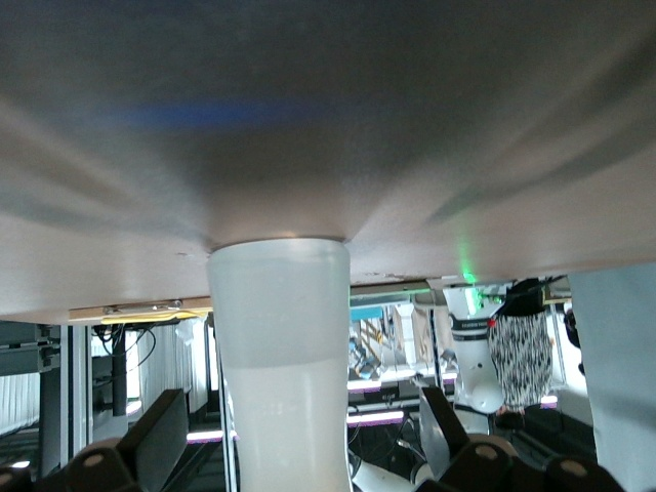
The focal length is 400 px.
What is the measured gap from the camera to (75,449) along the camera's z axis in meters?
0.749

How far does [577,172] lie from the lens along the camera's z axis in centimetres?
11.2

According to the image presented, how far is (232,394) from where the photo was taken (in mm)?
183

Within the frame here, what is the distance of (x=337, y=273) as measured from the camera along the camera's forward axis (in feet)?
0.604

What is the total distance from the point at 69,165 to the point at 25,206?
3.4 cm

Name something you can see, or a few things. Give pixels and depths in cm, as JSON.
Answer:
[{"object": "whitish bottle", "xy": [282, 368], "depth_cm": 16.9}]

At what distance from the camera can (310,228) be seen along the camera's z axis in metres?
0.154

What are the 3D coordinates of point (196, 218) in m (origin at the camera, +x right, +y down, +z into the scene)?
(-0.042, -0.009, 0.125)

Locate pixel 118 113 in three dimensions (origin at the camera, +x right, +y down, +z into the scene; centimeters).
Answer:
(-3.2, -2.0, 5.9)

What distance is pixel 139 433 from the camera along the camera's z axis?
4.57 inches

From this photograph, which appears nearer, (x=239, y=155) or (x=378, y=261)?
(x=239, y=155)

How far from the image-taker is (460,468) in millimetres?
98

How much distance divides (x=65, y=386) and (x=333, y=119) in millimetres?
892

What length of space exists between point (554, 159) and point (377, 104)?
0.195 ft

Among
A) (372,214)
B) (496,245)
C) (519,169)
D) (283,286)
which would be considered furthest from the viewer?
(496,245)

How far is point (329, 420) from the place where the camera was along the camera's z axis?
0.175 metres

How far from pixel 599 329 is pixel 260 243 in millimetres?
2178
